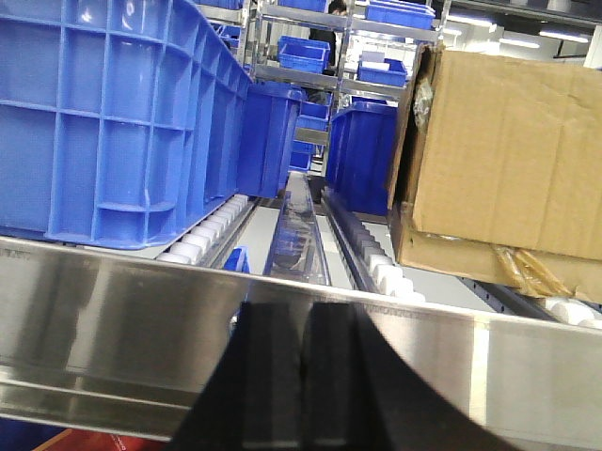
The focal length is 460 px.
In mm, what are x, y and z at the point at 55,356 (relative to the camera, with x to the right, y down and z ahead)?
(-120, 72, 230)

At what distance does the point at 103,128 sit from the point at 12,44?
0.07 m

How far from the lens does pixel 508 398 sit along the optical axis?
250 millimetres

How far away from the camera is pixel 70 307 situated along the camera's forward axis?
0.23 m

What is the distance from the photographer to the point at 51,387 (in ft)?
0.81

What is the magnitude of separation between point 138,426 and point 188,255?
0.471ft

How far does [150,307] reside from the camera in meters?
0.23

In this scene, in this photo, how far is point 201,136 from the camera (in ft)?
1.36

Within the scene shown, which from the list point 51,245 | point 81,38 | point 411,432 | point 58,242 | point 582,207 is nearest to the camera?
point 411,432

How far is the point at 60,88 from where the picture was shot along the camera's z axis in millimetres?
282

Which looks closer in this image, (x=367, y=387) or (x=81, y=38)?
(x=367, y=387)

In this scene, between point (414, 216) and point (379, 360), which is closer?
point (379, 360)

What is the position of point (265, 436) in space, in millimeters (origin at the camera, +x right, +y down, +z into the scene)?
(-5, 33, 68)

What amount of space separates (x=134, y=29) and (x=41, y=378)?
203 millimetres

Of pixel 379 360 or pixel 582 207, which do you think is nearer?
pixel 379 360

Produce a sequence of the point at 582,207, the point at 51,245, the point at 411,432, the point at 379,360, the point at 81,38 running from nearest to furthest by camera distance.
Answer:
the point at 411,432, the point at 379,360, the point at 51,245, the point at 81,38, the point at 582,207

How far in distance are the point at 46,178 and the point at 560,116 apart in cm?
39.7

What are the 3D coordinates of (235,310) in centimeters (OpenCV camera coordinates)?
(-3.3, 5.1, 23.7)

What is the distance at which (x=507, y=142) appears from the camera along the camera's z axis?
39.8 centimetres

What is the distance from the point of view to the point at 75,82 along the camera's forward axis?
0.28 m

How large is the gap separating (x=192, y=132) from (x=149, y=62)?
8.0 cm

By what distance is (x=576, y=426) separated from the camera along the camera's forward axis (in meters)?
0.25

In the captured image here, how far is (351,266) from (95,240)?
0.917 feet
